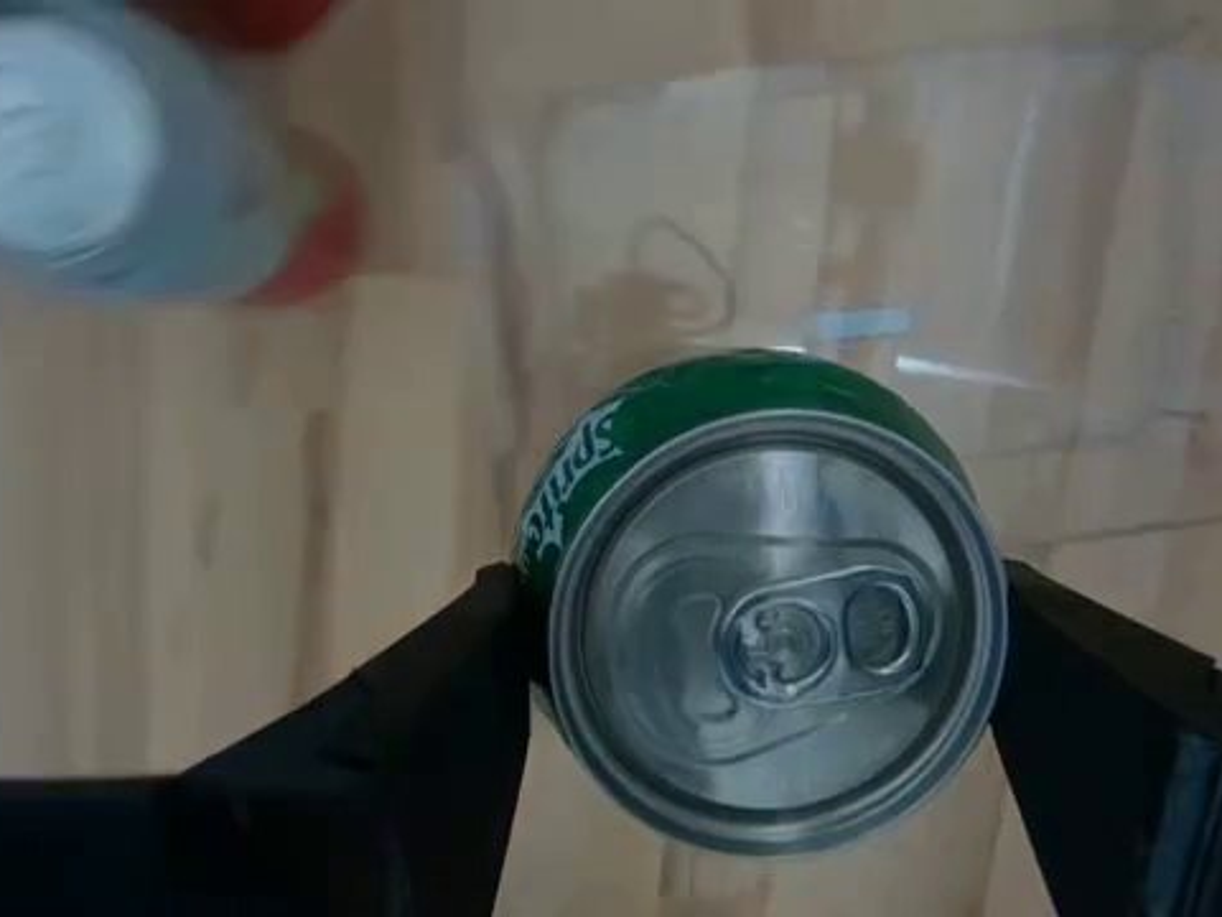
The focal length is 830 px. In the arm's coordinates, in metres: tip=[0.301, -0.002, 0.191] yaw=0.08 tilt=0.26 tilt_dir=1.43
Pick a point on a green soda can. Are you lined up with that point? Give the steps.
Green soda can: at (775, 640)
Where the gripper would land: (736, 609)
Error right in the picture ≈ 0.003 m
Error up in the picture ≈ 0.001 m
Picture right, in the arm's axes = (cos(yaw), sin(yaw)) = (cos(0.08), sin(0.08)) = (0.997, 0.080)
Picture up, in the arm's axes = (-sin(yaw), cos(yaw)) = (-0.080, 0.997)
Move = error right × picture right + error up × picture up = 0.003 × (0.997, 0.080) + 0.001 × (-0.080, 0.997) = (0.003, 0.001) m
New position = tip + move = (0.301, -0.002) + (0.003, 0.001) = (0.304, -0.001) m
Length of the move = √(0.003² + 0.001²) = 0.003 m
Lined up (within 0.02 m)? 0.003 < 0.02, so yes
